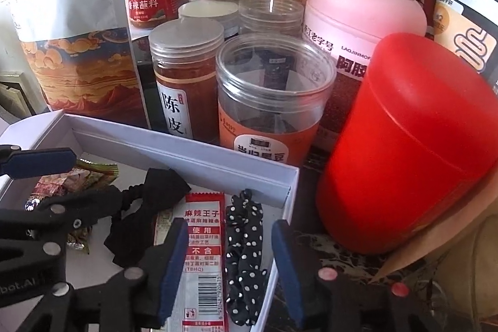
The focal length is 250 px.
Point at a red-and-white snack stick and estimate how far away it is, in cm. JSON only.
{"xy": [199, 268], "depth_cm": 16.9}
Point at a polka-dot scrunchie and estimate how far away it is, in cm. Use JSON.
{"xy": [242, 256], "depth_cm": 15.9}
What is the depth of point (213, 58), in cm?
17.3
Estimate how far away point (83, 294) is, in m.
0.06
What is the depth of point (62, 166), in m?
0.15
